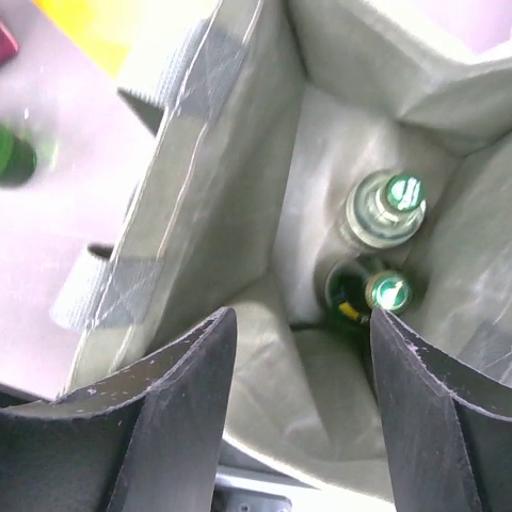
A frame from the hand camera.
If a finger tracing straight across the picture must touch the green bottle at pixel column 4, row 159 before the green-capped bottle at pixel column 385, row 207, does it start from the right or left?
left

Dragging a cursor across the photo from the right edge to the left edge, which would it pass first, the green-capped bottle at pixel column 385, row 207 or the green bottle at pixel column 4, row 159?
the green-capped bottle

